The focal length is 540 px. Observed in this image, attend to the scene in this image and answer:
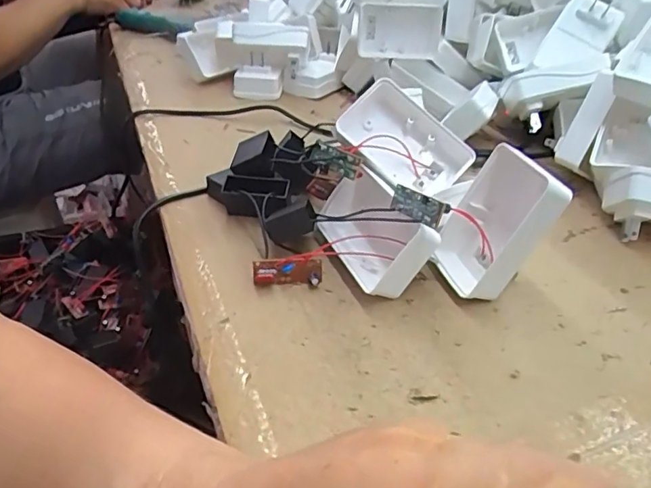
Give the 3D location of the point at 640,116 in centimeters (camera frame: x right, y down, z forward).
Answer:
(25.9, -10.5, 43.7)

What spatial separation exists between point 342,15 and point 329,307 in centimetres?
45.3

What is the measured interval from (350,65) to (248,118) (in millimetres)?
164

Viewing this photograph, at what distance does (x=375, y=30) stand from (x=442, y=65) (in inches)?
3.39

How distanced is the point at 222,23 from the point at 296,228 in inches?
15.59

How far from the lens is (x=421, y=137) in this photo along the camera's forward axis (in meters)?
0.397

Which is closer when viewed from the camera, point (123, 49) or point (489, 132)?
point (489, 132)

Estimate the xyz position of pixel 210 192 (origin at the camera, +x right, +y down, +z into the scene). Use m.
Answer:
(-0.093, -0.042, 0.435)

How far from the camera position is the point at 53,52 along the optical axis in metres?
1.133

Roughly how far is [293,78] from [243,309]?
38.5cm

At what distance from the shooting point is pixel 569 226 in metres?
0.416

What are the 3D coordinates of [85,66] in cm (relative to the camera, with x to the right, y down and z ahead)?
(-52.5, -38.9, 116.1)

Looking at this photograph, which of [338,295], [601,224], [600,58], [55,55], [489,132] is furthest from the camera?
[55,55]

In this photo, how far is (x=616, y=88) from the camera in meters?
0.420

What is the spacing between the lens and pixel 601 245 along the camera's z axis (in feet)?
1.334

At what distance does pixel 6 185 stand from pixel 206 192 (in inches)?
26.89

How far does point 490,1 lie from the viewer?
62.3cm

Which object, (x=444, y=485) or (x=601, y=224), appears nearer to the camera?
(x=444, y=485)

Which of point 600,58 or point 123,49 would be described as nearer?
point 600,58

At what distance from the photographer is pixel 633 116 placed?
17.27 inches

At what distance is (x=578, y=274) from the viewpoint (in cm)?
37.5

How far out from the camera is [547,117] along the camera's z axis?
1.737 ft

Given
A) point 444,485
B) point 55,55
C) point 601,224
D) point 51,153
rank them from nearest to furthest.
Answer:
point 444,485, point 601,224, point 51,153, point 55,55
